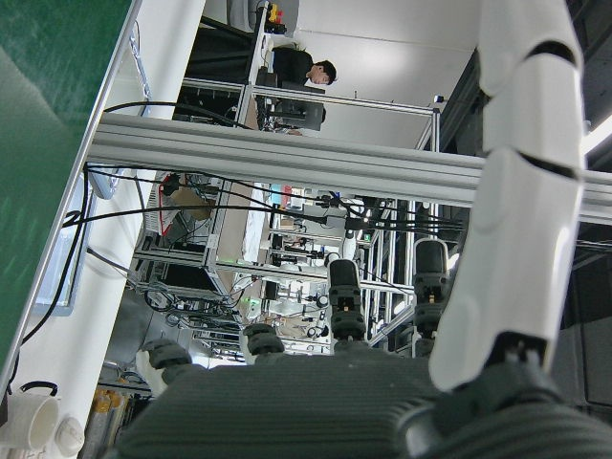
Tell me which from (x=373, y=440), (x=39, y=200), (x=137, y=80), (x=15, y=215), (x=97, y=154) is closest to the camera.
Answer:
(x=373, y=440)

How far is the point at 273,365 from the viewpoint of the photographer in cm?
12.0

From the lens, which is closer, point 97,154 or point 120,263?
point 97,154

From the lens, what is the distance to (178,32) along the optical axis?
1.353m

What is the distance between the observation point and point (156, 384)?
186 millimetres

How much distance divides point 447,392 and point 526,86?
7.3 cm

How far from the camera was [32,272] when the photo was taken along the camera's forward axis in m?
0.355

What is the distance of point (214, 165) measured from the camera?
56.3cm

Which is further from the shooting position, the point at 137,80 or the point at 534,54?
the point at 137,80

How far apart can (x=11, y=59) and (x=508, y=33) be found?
0.312 metres

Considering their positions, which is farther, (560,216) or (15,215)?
(15,215)

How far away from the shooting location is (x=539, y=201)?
9.4 cm

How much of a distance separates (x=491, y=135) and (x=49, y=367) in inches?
39.30

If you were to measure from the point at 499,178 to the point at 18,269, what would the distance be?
352 millimetres

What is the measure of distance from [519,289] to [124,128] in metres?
0.570

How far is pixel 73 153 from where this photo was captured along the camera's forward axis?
39.2cm

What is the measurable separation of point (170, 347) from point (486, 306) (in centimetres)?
14.8

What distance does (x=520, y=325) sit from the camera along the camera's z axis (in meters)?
0.089

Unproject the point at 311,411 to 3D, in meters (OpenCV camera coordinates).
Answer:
(0.001, 0.040, 0.098)

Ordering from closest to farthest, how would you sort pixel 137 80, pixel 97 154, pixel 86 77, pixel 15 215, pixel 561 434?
pixel 561 434
pixel 15 215
pixel 86 77
pixel 97 154
pixel 137 80

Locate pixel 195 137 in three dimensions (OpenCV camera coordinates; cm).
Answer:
(-14.3, -12.2, 56.7)

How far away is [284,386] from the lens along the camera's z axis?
0.356 feet

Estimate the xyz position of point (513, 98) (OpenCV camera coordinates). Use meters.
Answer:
(0.049, -0.032, 0.105)
